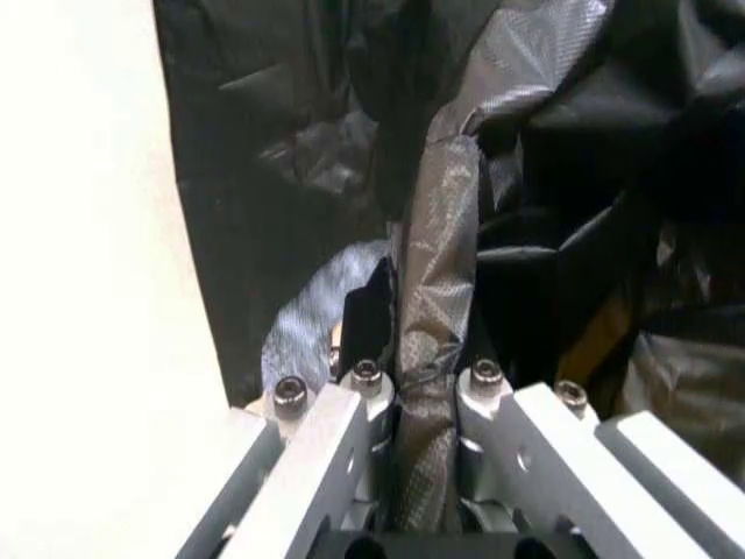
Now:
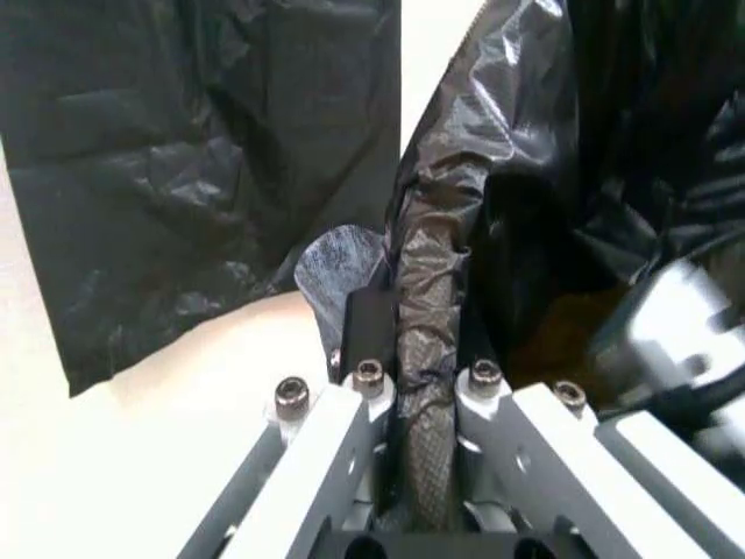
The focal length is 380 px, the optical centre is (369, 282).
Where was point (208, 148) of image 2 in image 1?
[346, 125]
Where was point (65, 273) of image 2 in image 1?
[223, 287]
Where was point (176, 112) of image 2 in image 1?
[319, 87]
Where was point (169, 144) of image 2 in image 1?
[312, 126]
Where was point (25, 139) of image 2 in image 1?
[191, 144]
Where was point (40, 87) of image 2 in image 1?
[206, 80]
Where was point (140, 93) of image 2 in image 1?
[290, 71]
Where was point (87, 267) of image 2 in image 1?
[241, 277]
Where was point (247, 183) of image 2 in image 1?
[380, 161]
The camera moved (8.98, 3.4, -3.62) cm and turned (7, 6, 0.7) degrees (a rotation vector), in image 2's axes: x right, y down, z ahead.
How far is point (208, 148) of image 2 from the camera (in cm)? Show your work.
Same point in image 1: (346, 125)
Lens distortion: small, but non-square pixels can throw off triangulation
Estimated depth ≈ 32.4 cm
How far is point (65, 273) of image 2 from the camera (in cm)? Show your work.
Same point in image 1: (223, 287)
Lens distortion: small
With the camera's turn undone = (223, 287) rotated by (-7, -6, -0.7) degrees = (174, 337)
Parallax in x = 174 - 65 = 109 px
Pixels from centre = 174 - 369 = -195 px
Depth = (focal length * move right - pixels from centre * move ahead) / parallax = (380 * 8.98 - (-195) * (-3.62)) / 109 = (3412.4 - 705.9) / 109 = 2706.5 / 109 = 24.8 cm
